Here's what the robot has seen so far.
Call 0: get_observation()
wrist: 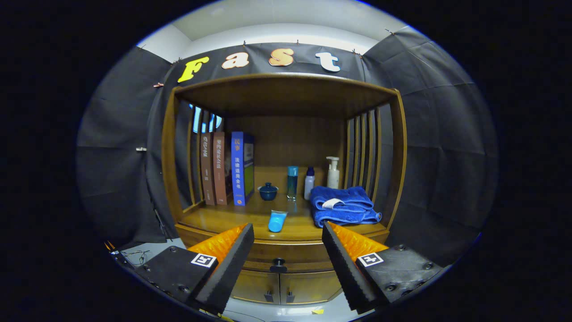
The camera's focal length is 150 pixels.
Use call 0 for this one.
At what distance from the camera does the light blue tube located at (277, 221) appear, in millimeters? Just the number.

313

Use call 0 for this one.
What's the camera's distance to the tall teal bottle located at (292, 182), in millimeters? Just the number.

516

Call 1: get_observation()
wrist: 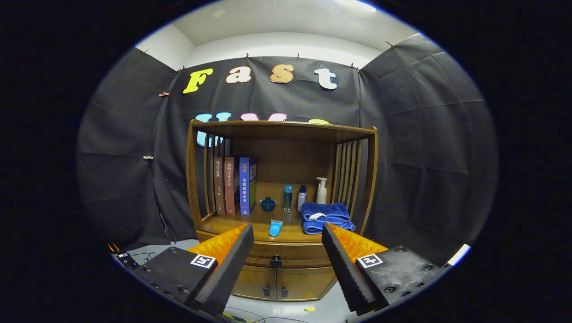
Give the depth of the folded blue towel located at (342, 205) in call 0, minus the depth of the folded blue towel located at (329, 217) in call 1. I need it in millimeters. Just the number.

-118

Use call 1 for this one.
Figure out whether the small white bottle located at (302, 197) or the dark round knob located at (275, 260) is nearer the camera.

dark round knob

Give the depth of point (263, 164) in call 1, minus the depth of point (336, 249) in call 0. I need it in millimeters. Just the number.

626

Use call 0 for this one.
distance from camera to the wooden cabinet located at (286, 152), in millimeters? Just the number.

604

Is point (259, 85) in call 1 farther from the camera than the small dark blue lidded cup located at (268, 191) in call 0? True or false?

True

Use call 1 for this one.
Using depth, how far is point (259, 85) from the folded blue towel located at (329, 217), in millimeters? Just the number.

1098

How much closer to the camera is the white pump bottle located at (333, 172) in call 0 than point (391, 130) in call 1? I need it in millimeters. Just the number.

304

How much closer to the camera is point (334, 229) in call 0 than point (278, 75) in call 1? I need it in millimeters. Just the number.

841

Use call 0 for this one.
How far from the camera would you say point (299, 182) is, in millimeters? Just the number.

616

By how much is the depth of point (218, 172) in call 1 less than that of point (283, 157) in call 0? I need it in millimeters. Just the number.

90

